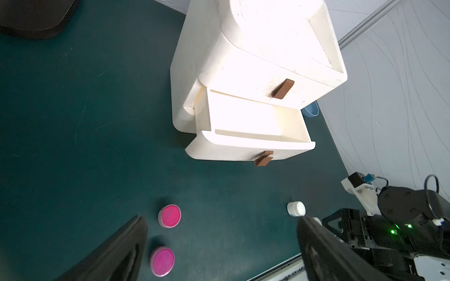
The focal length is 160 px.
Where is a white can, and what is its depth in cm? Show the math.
Location: (296, 207)
Endpoints: (287, 210), (305, 207)
Size in pixels = sqrt((305 - 287)**2 + (210 - 207)**2) = 18 px
Real size ~ 4.6 cm
Depth = focal length * real size / size in pixels = 160 * 4.6 / 18 = 40.9 cm
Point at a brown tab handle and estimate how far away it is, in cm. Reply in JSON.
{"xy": [279, 93], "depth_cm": 26.3}
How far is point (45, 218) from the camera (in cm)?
21.3
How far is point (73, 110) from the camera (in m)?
0.27
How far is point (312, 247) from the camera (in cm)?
8.1
